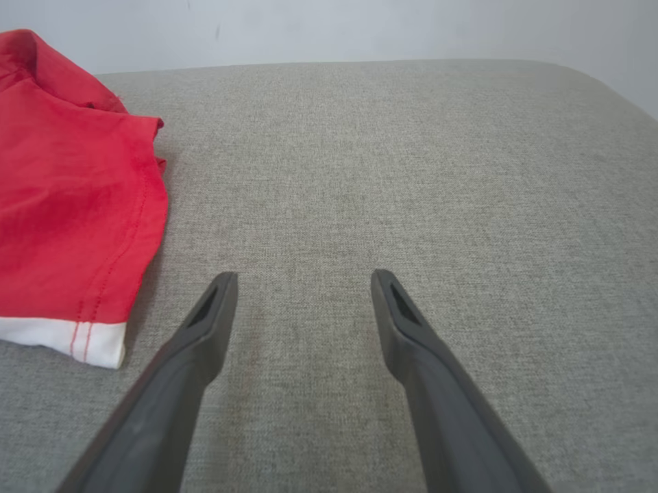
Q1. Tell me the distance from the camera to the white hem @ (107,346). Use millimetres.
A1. 116 mm

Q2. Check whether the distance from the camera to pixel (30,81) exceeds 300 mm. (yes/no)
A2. No

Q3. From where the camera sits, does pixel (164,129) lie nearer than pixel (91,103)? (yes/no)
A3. No

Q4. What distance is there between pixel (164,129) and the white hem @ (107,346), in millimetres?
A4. 160 mm

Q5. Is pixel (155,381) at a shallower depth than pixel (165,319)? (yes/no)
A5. Yes

